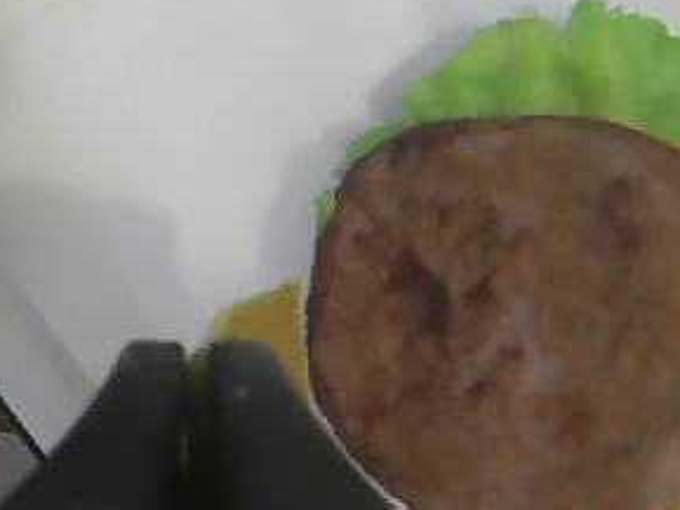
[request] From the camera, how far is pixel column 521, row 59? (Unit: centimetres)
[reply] 27.0cm
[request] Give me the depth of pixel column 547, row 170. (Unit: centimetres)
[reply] 24.8cm
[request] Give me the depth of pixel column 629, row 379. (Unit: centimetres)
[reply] 24.2cm
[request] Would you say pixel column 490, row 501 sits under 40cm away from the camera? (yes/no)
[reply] yes
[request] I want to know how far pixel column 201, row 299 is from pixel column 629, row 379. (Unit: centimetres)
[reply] 11.4cm
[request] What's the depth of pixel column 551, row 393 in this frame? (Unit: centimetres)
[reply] 24.7cm
